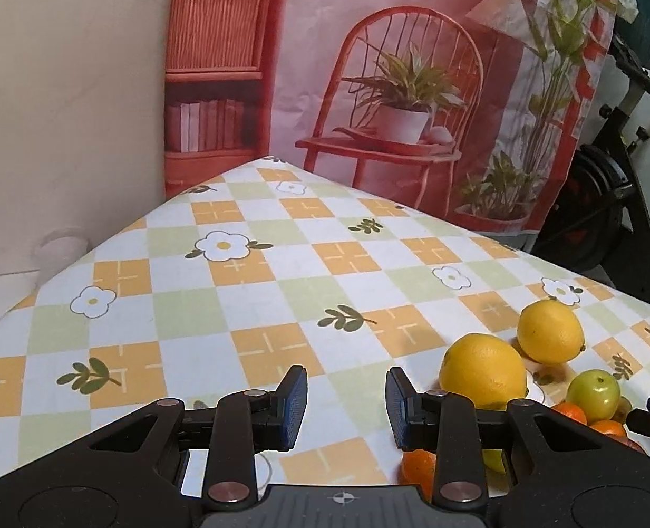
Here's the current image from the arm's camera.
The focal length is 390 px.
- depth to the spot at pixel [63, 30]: 711mm
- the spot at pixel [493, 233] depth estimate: 1234mm
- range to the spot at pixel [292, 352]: 289mm
